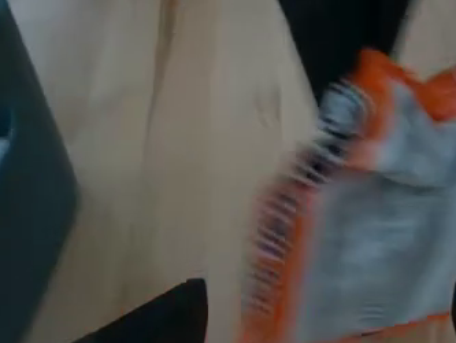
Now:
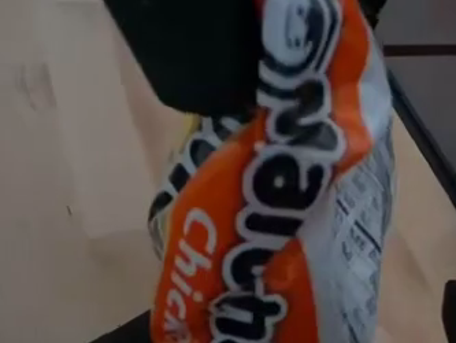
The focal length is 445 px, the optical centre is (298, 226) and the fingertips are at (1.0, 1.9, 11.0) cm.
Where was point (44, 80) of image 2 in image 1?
[275, 99]
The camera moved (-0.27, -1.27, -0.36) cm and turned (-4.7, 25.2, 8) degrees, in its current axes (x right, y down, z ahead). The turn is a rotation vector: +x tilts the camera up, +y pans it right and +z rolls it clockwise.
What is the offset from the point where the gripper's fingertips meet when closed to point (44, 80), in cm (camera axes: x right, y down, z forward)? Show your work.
In image 1: (275, 99)
Lens distortion: small
Without the rotation = (275, 99) rotated by (4.7, -25.2, -8) degrees = (31, 57)
Parallax in y = 57 - 80 = -23 px
Pixels from centre = 57 - 226 = -169 px
Depth = (focal length * move down - pixels from centre * move ahead) / parallax = (445 * (-1.27) - (-169) * (-0.36)) / (-23) = (-565.15 - 60.84) / (-23) = -625.99 / (-23) = 27.2 cm
Right of the camera ~ -15.7 cm
Down from the camera ~ -9.0 cm
Offset = (right, down, depth) - fingertips = (-15.7, -9.0, 27.2) - (1.0, 1.9, 11.0) = (-16.7, -10.9, 16.2) cm
Is that point where the fingertips would close? no
